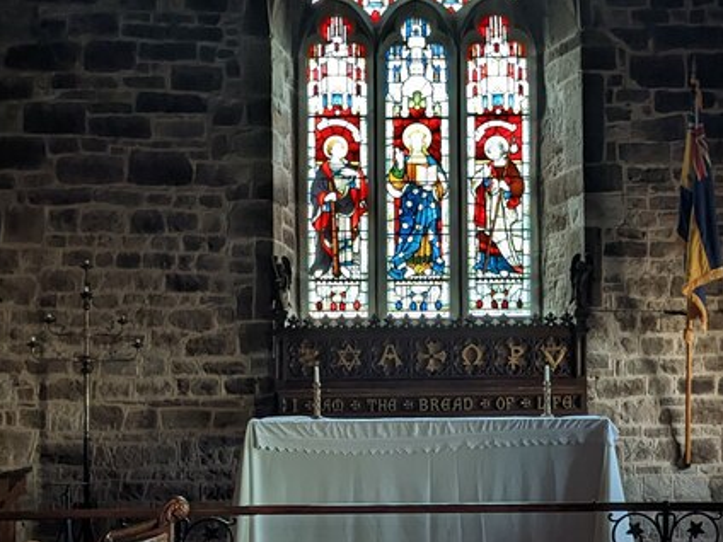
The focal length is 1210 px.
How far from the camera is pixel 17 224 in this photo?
8.55 metres

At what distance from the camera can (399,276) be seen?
8918mm

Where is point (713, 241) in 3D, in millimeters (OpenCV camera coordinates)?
(2217, -183, 7543)

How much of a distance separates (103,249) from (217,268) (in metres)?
0.81

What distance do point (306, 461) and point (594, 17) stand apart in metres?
4.16

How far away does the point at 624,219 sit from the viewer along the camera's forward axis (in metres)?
8.39

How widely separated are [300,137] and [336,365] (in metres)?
1.92

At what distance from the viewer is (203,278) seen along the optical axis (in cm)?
843

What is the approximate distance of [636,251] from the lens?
8.36 meters

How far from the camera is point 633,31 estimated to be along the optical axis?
8623mm

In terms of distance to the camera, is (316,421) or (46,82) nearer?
(316,421)

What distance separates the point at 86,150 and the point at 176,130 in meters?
0.65

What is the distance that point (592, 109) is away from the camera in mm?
8514

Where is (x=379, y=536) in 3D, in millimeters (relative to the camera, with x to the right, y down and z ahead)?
(90, 1329, 5945)

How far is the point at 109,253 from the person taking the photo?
8480 millimetres

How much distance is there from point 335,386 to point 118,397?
152 centimetres

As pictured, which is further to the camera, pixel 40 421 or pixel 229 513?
pixel 40 421

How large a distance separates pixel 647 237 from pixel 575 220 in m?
0.51

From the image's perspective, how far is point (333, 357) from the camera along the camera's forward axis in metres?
8.17

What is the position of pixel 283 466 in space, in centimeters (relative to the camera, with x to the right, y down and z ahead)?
(-40, 102, 620)

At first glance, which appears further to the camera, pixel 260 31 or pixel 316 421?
pixel 260 31
